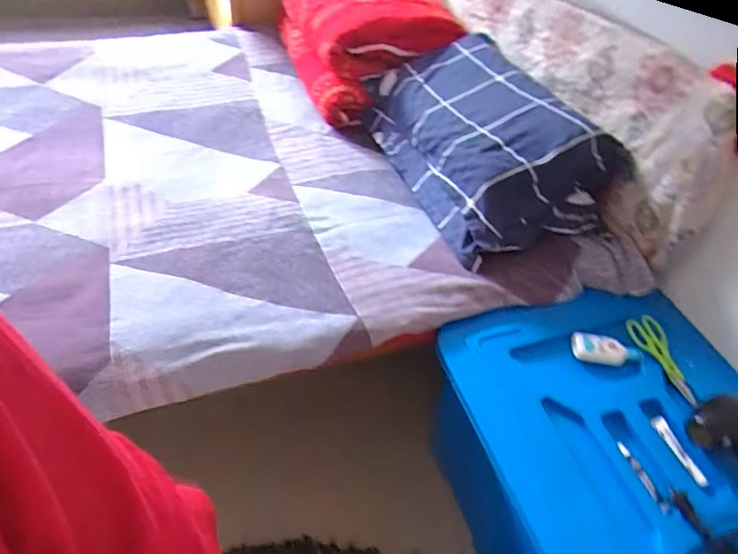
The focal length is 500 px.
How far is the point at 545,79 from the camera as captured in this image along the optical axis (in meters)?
1.25

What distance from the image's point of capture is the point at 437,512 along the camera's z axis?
118.8cm

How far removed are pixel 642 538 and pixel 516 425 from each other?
9.77 inches

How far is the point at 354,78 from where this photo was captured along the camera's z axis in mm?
1351

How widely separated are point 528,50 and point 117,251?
1143mm

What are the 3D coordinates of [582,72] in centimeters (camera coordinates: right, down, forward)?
(48.5, -46.5, 114.0)

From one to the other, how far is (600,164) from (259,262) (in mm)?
767

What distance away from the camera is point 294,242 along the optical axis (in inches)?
44.52

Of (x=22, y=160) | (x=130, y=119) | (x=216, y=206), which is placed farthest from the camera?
(x=130, y=119)

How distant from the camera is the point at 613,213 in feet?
3.64

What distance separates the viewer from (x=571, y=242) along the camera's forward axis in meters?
1.09

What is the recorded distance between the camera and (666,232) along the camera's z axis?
3.336ft

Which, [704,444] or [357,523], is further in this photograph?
[357,523]

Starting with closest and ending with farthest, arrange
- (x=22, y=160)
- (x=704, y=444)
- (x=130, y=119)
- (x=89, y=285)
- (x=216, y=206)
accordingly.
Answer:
(x=704, y=444)
(x=89, y=285)
(x=216, y=206)
(x=22, y=160)
(x=130, y=119)

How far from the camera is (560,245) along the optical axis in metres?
1.09

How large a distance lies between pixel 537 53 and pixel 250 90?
79.5cm

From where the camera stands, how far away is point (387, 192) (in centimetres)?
129.5

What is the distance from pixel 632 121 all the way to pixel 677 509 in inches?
28.66

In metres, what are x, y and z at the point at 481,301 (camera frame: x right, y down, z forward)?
(0.231, 0.050, 1.029)

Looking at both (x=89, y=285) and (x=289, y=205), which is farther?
(x=289, y=205)

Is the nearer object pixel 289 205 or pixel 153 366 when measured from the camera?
pixel 153 366

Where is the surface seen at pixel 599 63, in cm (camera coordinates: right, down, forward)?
(49.3, -45.8, 107.1)

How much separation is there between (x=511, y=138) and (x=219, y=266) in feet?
2.26
